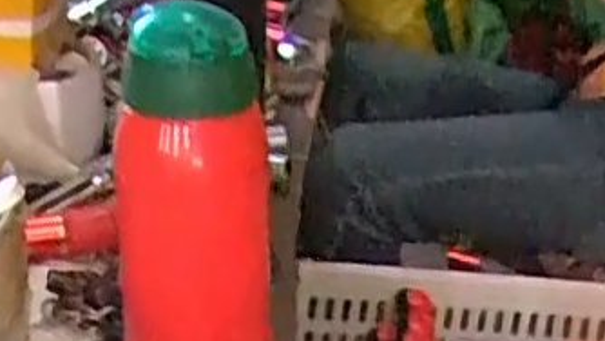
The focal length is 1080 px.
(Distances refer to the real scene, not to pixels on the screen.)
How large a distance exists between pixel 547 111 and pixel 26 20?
88.8cm

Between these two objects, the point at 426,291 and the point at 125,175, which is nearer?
the point at 125,175

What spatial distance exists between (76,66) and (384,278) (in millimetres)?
596

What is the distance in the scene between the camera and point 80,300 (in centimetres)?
65.1

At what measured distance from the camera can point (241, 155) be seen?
0.522 metres

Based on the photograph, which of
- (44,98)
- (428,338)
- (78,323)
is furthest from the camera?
(428,338)

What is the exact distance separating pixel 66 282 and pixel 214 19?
22.6cm

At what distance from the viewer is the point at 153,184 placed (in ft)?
1.774

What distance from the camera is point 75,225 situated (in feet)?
2.363

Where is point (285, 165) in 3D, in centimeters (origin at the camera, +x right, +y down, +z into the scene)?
(-1.4, -0.3, 86.4)

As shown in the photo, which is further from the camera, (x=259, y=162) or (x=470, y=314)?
(x=470, y=314)

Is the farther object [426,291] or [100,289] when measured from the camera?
[426,291]

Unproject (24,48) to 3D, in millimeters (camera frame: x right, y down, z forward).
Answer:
(-195, -86, 755)

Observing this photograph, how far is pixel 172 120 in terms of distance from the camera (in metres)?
0.513

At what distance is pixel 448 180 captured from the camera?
4.815 ft

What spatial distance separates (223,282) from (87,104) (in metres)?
0.332

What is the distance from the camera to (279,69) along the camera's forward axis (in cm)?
121.5

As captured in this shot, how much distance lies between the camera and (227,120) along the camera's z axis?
1.687 ft

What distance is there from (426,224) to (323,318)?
0.885 feet

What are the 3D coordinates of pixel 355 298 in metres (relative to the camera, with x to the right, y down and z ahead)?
(0.068, 0.162, 1.369)

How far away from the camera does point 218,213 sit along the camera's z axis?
54.5 centimetres

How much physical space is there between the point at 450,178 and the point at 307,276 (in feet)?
0.821

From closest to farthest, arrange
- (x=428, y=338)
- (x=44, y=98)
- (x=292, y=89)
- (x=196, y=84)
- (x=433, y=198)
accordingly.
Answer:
1. (x=196, y=84)
2. (x=44, y=98)
3. (x=292, y=89)
4. (x=428, y=338)
5. (x=433, y=198)
